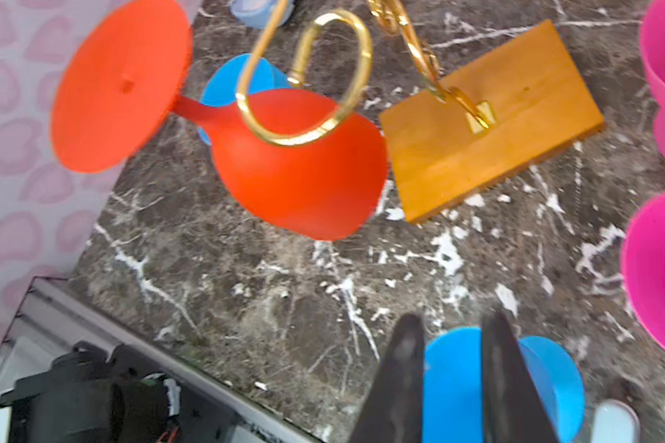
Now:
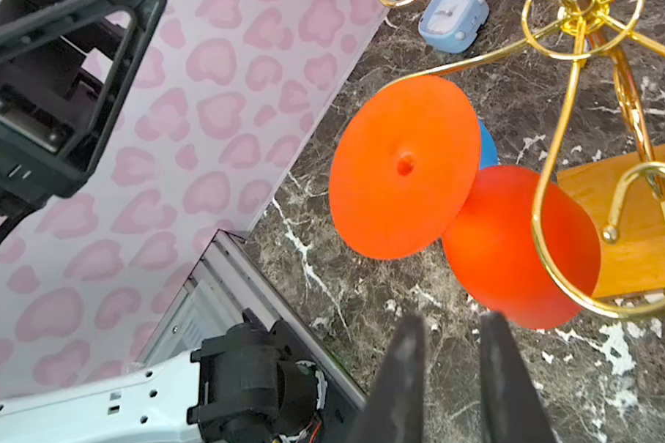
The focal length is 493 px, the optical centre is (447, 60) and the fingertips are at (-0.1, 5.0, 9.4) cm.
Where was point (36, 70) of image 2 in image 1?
out of view
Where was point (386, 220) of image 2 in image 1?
[110, 139]
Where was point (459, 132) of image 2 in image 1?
[172, 41]
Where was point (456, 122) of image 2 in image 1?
[170, 31]
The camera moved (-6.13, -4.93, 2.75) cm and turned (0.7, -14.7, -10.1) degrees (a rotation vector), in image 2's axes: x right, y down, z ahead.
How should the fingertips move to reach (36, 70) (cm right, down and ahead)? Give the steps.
Match in image 1: out of view, so can't triangulate
Depth ~ 20.8 cm
Right of the camera = (x - centre x) * depth / focal length = (36 - 447) * 20.8 / 493 = -17.3 cm
Down from the camera = (y - centre y) * depth / focal length = (70 - 60) * 20.8 / 493 = 0.4 cm
Offset = (right, down, depth) - fingertips = (-17.3, 0.4, 20.8) - (-0.1, 5.0, 9.4) = (-17.2, -4.6, 11.4) cm
Is that point where the fingertips would close? no
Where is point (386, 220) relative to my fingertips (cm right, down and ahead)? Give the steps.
Match in image 1: (110, 139)
Lens distortion: small
Corrected for the turn = (110, 139) rotated by (-0.7, 14.7, 10.1) degrees = (263, 92)
Shift in y = 92 - 220 = -128 px
Pixels from centre = 92 - 60 = 32 px
Depth = (focal length * move down - pixels from centre * move ahead) / shift = (493 * (-4.93) - 32 * 2.75) / (-128) = (-2430.49 - 88) / (-128) = -2518.49 / (-128) = 19.7 cm
Right of the camera ~ -2.5 cm
Down from the camera ~ 6.0 cm
Offset = (right, down, depth) - fingertips = (-2.5, 6.0, 19.7) - (-0.1, 5.0, 9.4) = (-2.4, 1.0, 10.3) cm
Is that point where the fingertips would close? no
